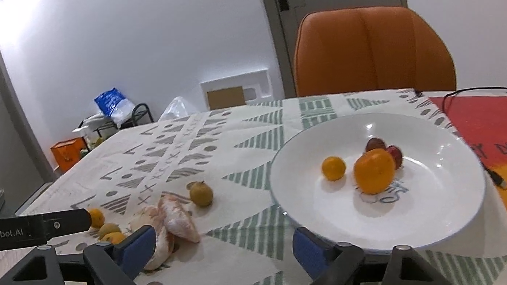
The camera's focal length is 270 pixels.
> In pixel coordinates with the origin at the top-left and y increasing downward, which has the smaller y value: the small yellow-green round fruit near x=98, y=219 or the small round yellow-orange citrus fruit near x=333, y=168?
the small round yellow-orange citrus fruit
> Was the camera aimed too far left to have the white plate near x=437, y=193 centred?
yes
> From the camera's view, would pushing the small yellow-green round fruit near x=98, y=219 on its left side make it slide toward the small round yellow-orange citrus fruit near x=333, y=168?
yes
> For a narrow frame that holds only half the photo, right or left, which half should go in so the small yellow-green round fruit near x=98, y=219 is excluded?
right
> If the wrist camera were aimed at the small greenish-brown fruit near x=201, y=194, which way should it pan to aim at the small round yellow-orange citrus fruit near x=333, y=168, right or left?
right
